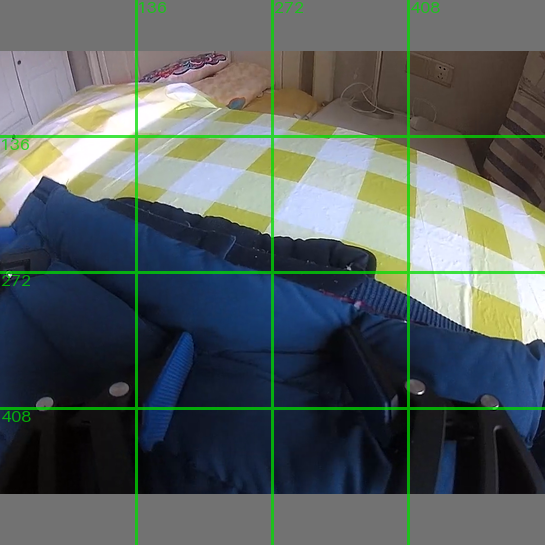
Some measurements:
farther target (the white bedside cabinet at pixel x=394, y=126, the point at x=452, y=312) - the white bedside cabinet at pixel x=394, y=126
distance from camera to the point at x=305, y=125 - 34.6 cm
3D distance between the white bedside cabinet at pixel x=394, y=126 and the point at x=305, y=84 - 41.5 cm
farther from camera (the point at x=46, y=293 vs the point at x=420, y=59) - the point at x=420, y=59
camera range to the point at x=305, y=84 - 90.0 cm
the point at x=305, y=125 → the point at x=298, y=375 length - 33.7 cm
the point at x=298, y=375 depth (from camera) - 12.1 cm
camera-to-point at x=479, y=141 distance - 74.4 cm
